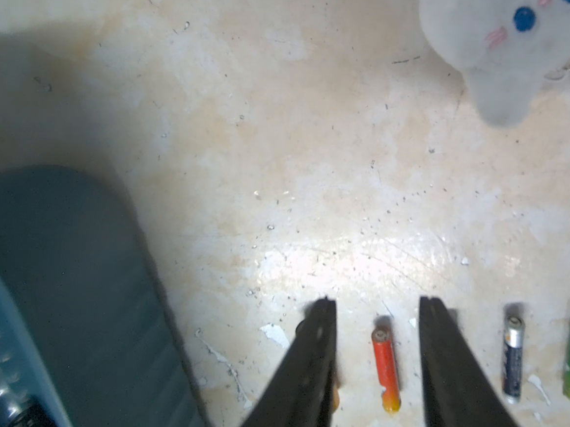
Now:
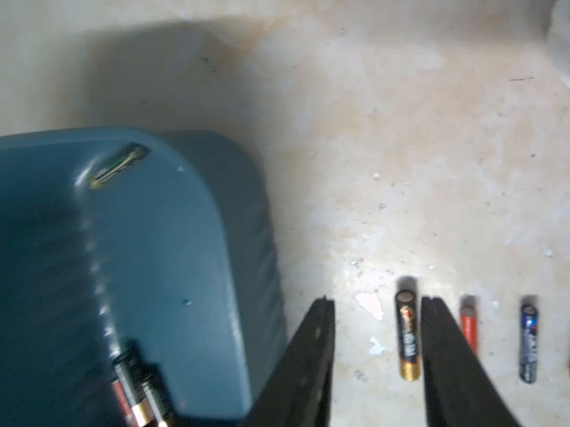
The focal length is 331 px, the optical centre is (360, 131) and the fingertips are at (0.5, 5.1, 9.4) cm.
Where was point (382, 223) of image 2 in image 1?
[273, 246]
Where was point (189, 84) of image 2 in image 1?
[27, 108]
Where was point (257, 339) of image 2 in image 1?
[125, 399]
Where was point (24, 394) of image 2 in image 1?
out of view
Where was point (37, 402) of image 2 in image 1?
out of view
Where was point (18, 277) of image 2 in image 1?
out of view
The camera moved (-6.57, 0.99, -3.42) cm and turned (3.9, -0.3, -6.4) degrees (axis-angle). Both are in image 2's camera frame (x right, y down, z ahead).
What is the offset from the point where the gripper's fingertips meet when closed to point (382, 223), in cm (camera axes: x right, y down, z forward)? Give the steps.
Match in image 1: (273, 246)
Lens distortion: small
Corrected for the turn = (273, 246) rotated by (-3.9, 0.3, 6.4) degrees = (259, 261)
Shift in x = 259 − 382 = -123 px
Pixels from centre = 259 − 360 = -101 px
Depth = (focal length × move right − pixels from centre × move ahead) / shift = (331 × (-6.57) − (-101) × (-3.42)) / (-123) = (-2174.67 − 345.42) / (-123) = -2520.09 / (-123) = 20.5 cm
Right of the camera ≈ 1.4 cm
Down from the camera ≈ 5.3 cm
Offset = (right, down, depth) − fingertips = (1.4, 5.3, 20.5) − (0.5, 5.1, 9.4) = (0.9, 0.2, 11.1) cm
Is that point where the fingertips would close? no
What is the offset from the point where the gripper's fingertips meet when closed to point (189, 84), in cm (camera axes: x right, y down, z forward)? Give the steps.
Match in image 1: (27, 108)
Lens distortion: small
Corrected for the turn = (27, 108) rotated by (-3.9, 0.3, 6.4) degrees = (36, 94)
Shift in x = 36 − 189 = -153 px
Pixels from centre = 36 − 360 = -324 px
Depth = (focal length × move right − pixels from centre × move ahead) / shift = (331 × (-6.57) − (-324) × (-3.42)) / (-153) = (-2174.67 − 1108.08) / (-153) = -3282.75 / (-153) = 21.5 cm
Right of the camera = (x − centre x) × depth / focal length = (189 − 360) × 21.5 / 331 = -11.1 cm
Down from the camera = (y − centre y) × depth / focal length = (84 − 131) × 21.5 / 331 = -3.1 cm
Offset = (right, down, depth) − fingertips = (-11.1, -3.1, 21.5) − (0.5, 5.1, 9.4) = (-11.6, -8.2, 12.1) cm
Is that point where the fingertips would close? no
